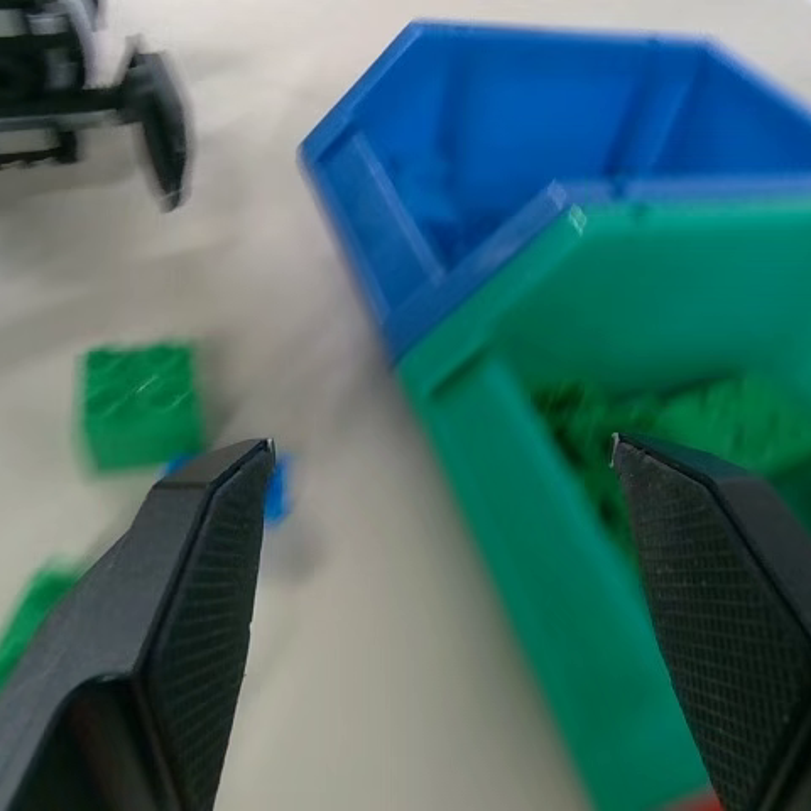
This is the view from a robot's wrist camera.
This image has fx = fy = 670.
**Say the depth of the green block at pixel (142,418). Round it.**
About 18 cm.

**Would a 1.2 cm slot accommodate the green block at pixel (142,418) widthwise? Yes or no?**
no

